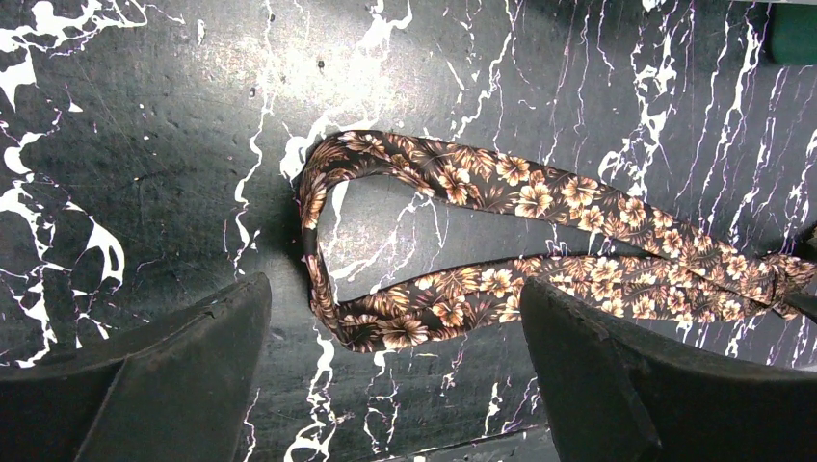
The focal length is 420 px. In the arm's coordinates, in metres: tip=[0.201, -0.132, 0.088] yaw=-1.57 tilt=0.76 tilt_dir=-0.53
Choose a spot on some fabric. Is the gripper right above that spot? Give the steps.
Fabric: pixel (698, 283)
Spot straight below the gripper: (331, 237)
Offset right in the picture: about 0.329 m
Offset up in the picture: about -0.074 m
Picture right, in the arm's axes = (cos(yaw), sin(yaw)) = (cos(-1.57), sin(-1.57)) = (0.001, -1.000)
Picture up, in the arm's axes = (-sin(yaw), cos(yaw)) = (1.000, 0.001)
Move = offset right * picture right + offset up * picture up = 0.329 * (0.001, -1.000) + (-0.074) * (1.000, 0.001) = (-0.074, -0.329) m
Target = tip + move = (0.201, -0.132) + (-0.074, -0.329) = (0.127, -0.461) m
Length of the move = sqrt((-0.074)^2 + (-0.329)^2) = 0.337 m
Lined up (within 0.02 m)? 0.337 >= 0.02, so no
